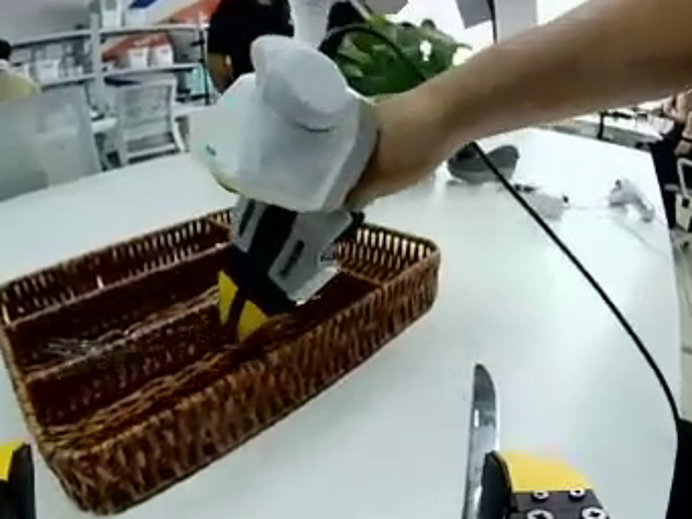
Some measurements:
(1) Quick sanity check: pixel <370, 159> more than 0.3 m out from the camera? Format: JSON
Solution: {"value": false}
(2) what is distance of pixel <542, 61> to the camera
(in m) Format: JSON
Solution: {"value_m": 0.198}
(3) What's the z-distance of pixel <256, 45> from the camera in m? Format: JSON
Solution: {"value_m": 0.164}
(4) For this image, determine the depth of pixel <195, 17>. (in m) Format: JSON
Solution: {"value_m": 4.122}
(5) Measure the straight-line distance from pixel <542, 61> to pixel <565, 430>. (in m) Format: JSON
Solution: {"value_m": 0.227}
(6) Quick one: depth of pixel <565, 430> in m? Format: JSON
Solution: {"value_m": 0.248}
